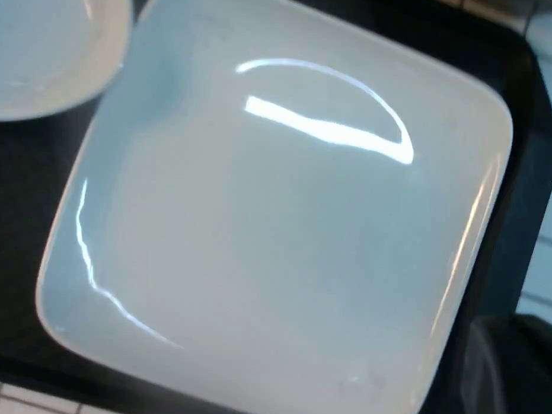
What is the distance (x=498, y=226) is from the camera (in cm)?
32.1

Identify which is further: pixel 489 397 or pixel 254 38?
pixel 254 38

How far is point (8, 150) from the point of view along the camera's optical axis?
327 mm

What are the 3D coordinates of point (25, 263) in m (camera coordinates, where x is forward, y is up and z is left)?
(0.325, -0.033, 0.146)

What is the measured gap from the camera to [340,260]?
1.081 ft

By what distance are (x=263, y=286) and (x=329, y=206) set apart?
0.209 ft

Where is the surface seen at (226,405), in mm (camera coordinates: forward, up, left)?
(321, -118, 30)

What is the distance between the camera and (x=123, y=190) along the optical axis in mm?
326

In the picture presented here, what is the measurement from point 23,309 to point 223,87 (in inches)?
6.93

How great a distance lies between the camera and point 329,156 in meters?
0.331

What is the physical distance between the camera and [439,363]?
0.326 m

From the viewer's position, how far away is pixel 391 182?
33.1 cm

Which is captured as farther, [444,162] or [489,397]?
[444,162]

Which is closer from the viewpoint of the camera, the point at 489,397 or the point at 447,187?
the point at 489,397

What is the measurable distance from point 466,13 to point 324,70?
0.325 ft

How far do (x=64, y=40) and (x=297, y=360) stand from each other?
236mm

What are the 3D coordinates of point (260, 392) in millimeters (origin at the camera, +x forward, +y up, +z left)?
(324, -112, 9)

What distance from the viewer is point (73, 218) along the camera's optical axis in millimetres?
315

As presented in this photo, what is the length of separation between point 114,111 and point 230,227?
94mm

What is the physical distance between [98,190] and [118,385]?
0.383 feet

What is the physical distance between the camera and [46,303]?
30.2 centimetres
